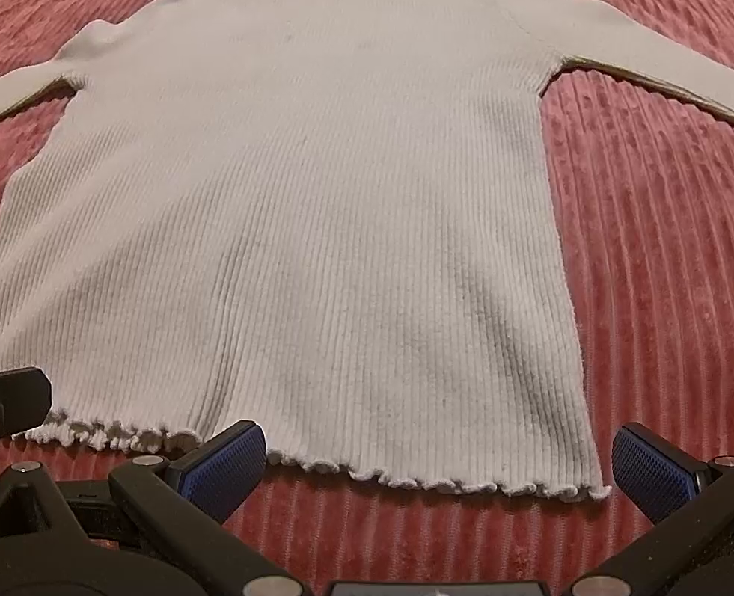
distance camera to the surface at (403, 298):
11.0 inches
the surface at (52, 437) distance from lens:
10.5 inches
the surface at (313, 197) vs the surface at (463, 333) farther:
the surface at (313, 197)
